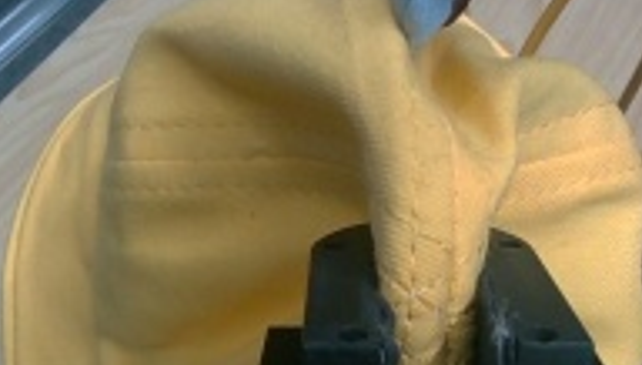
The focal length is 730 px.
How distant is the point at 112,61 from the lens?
500mm

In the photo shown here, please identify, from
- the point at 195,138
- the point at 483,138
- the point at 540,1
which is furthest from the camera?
the point at 540,1

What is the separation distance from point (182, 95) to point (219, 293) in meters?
0.043

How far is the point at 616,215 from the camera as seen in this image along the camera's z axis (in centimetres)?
13.4

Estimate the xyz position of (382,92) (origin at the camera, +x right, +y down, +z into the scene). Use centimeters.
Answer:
(0.8, -1.1, 9.5)

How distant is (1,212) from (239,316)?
0.335 m

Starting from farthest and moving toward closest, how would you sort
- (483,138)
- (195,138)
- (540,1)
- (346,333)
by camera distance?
(540,1) → (195,138) → (483,138) → (346,333)

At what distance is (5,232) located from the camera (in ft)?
1.427

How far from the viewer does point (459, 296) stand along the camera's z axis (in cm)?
8.9

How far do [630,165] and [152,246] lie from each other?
0.096m

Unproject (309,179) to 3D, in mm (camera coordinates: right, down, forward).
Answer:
(-2, 0, 135)

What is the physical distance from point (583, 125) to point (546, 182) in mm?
12

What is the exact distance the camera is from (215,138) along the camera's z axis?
13.7 cm

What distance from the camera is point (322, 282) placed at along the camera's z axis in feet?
0.302

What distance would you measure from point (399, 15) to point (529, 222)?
2.05 inches

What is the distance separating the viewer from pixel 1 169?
459 millimetres

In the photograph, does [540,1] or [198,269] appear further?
[540,1]

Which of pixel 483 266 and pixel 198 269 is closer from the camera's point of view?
pixel 483 266

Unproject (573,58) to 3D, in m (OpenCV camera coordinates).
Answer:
(0.169, -0.082, 0.490)

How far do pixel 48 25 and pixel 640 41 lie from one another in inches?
45.12

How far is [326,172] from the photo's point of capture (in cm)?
13.1

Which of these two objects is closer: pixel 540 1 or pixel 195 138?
pixel 195 138

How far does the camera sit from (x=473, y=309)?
9.0 cm
